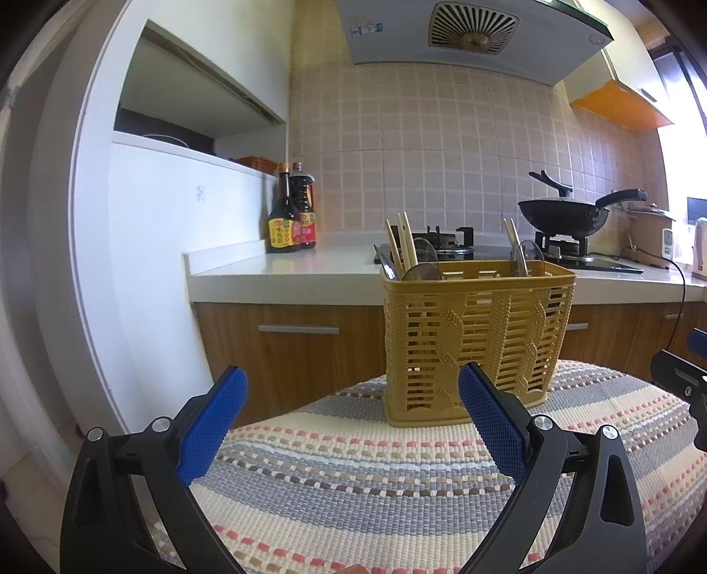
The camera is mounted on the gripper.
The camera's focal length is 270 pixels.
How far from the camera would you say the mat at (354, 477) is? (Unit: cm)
18.4 cm
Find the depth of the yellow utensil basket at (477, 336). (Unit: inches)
8.1 in
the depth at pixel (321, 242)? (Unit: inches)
39.4 in
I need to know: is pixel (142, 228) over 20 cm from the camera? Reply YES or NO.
YES
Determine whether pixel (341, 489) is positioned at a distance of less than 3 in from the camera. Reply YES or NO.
NO
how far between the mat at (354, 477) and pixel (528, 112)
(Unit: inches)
50.5 in
